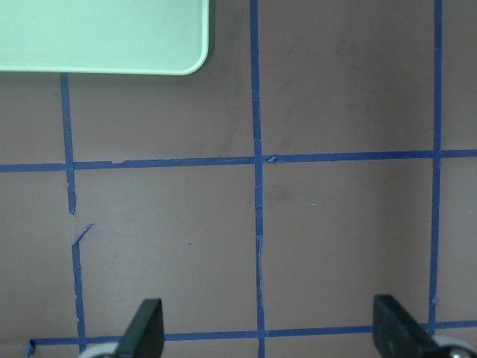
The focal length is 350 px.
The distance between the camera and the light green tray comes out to 43 centimeters.
